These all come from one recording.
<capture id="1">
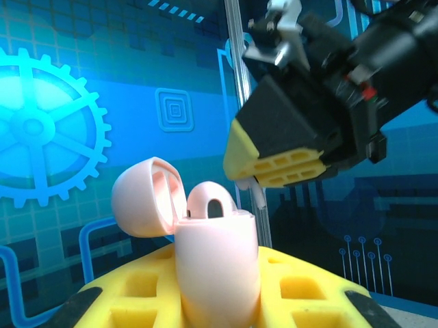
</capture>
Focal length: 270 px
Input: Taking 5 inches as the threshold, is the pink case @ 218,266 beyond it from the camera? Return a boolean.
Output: false
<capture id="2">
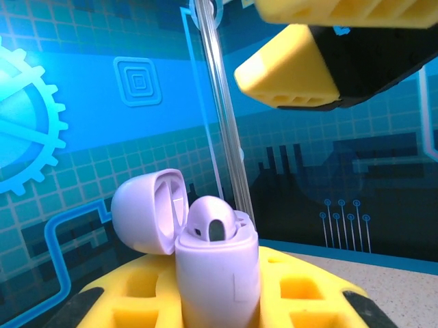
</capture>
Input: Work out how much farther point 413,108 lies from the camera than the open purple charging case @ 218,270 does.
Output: 19.7 inches
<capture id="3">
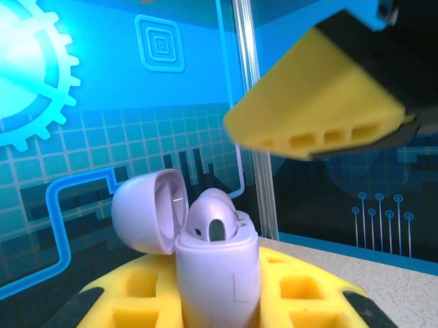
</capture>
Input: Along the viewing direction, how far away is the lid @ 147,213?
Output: 2.3 inches
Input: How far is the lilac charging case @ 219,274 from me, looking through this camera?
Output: 2.2 inches
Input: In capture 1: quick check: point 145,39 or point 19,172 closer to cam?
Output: point 19,172
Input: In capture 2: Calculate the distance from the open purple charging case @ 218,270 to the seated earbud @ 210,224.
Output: 0.4 inches
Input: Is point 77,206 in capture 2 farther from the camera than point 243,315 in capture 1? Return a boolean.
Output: true
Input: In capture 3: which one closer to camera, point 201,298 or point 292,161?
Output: point 201,298
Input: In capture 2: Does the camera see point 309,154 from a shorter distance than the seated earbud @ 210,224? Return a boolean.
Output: false
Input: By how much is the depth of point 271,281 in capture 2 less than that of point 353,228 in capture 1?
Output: 25.2 inches
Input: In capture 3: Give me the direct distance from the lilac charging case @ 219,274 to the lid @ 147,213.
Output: 0.8 inches
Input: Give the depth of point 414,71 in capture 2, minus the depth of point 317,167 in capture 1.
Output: -1.7 inches
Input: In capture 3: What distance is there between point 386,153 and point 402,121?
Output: 22.9 inches
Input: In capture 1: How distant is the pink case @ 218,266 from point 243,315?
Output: 0.5 inches
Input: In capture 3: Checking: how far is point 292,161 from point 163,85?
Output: 15.9 inches
